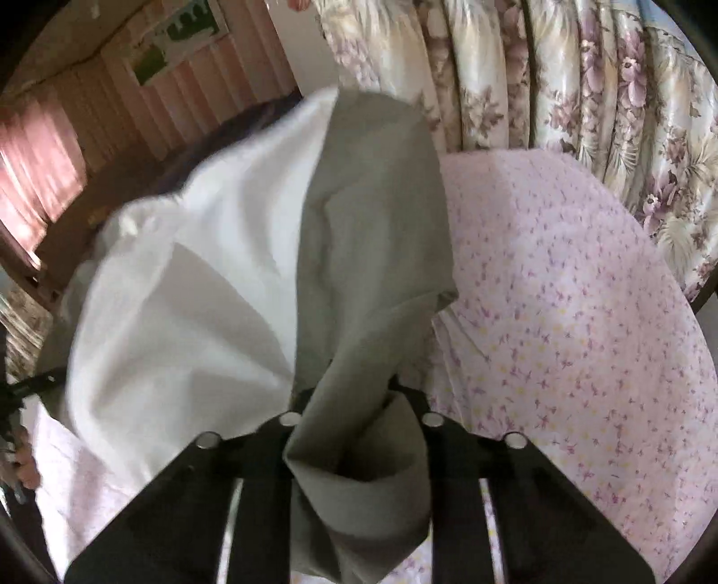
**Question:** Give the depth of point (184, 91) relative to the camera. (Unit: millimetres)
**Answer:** 1900 mm.

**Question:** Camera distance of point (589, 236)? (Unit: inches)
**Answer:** Roughly 6.2 in.

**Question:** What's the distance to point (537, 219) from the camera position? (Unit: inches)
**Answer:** Roughly 7.2 in.

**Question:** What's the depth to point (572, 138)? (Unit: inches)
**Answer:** Maybe 8.9 in.

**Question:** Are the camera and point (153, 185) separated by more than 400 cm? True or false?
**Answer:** False.

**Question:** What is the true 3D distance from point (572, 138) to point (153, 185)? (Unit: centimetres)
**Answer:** Somewhere around 234.6 cm.

